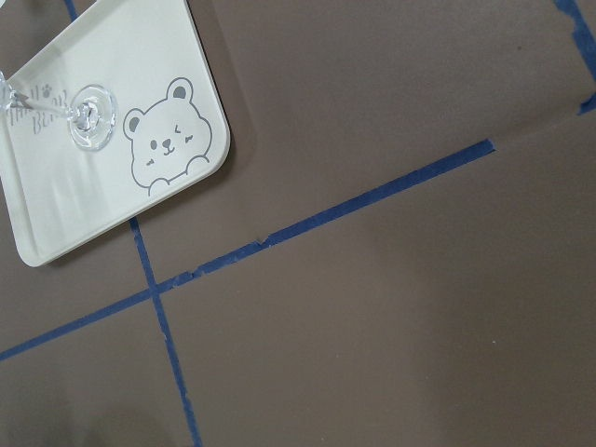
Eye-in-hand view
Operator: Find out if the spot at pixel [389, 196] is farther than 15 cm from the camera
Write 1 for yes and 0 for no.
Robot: 1
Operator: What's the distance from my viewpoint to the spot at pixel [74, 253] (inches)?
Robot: 18.6 in
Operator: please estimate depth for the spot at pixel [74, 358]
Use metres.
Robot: 0.471 m
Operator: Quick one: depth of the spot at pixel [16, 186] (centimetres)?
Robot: 50.9 cm
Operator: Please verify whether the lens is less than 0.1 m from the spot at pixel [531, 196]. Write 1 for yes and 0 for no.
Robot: 0
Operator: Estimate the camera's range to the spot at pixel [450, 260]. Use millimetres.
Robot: 303 mm
